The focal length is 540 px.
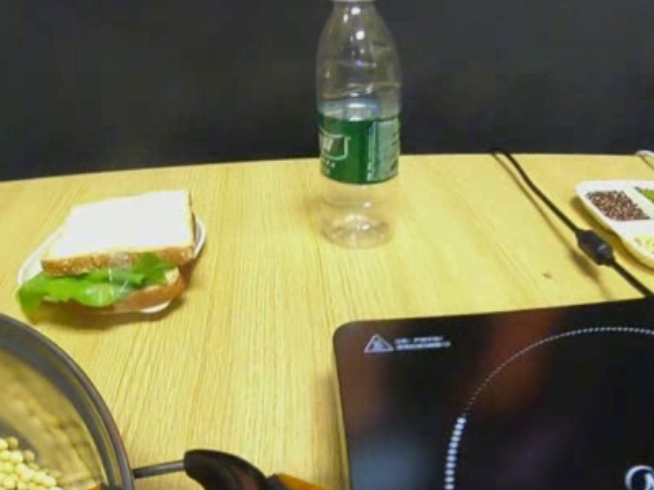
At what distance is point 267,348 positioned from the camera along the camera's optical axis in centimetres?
32.1

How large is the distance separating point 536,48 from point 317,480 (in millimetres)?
610

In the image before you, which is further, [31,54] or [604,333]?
[31,54]

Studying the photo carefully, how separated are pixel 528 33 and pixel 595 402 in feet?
1.764

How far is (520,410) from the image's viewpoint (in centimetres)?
21.2

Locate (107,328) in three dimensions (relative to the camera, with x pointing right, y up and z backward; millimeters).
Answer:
(-150, -67, -336)

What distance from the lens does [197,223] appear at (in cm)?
44.4

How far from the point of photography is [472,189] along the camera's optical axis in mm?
519

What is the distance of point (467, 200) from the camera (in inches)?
19.68

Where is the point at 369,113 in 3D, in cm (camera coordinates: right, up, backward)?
(3.4, 10.5, -36.7)

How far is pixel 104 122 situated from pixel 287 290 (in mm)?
375

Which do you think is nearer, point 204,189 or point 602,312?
point 602,312

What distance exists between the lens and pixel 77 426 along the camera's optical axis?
0.529 feet

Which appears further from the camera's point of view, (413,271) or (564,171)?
(564,171)

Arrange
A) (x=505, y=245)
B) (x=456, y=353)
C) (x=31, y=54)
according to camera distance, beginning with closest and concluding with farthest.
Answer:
(x=456, y=353) → (x=505, y=245) → (x=31, y=54)

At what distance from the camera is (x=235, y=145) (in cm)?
62.5

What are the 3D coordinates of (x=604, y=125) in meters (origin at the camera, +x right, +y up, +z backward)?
(0.407, 0.187, -0.653)

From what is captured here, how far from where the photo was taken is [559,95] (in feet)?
2.057

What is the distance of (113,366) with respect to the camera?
303 millimetres

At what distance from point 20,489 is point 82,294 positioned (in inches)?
7.22

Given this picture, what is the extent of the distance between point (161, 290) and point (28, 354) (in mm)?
163

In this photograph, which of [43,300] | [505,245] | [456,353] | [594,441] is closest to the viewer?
[594,441]
